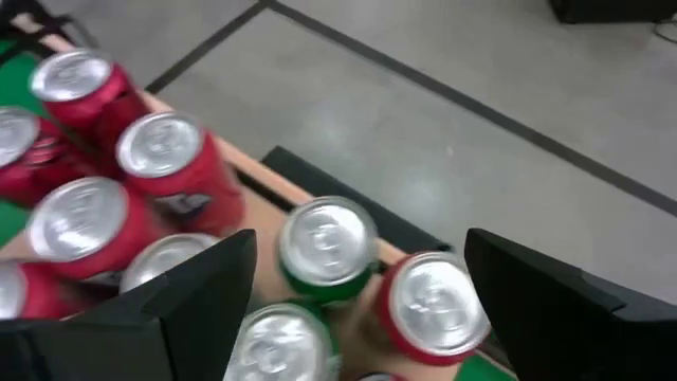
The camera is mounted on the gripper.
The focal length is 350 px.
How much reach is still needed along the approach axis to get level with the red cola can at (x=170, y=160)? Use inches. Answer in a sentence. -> Ignoring sideways offset, the red cola can at (x=170, y=160) is ahead of the fingertips along the tool axis by 4.9 inches.
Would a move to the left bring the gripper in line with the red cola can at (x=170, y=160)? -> yes
